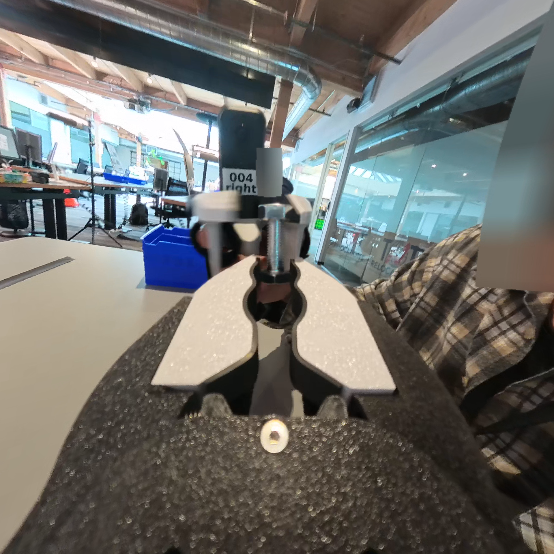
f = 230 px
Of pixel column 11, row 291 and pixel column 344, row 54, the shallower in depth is pixel column 11, row 291.
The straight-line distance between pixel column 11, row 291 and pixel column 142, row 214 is 15.7ft.
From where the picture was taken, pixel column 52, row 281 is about 1.4ft away.
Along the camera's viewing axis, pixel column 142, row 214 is 14.7ft out.
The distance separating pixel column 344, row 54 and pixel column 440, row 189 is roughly 7.9ft.
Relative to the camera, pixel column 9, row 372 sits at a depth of 0.8ft.
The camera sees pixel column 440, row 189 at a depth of 8.6ft.
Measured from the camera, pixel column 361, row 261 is 11.7ft away.
